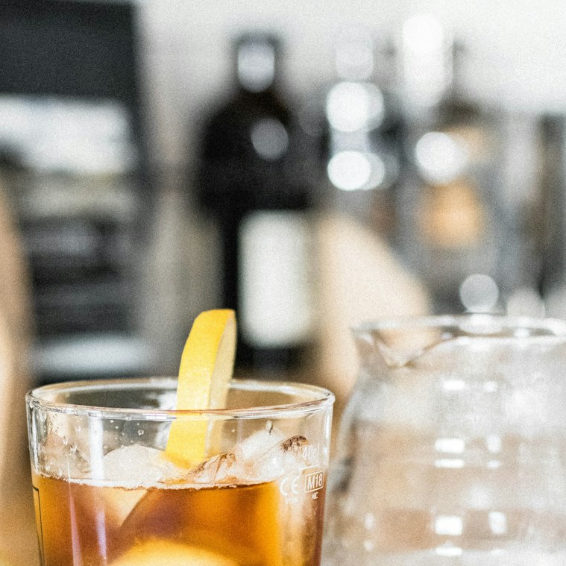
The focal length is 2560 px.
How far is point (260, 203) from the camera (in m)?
1.88
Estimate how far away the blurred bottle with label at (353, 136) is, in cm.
211.5
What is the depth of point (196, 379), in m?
0.74
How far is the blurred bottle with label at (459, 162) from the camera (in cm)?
230.5
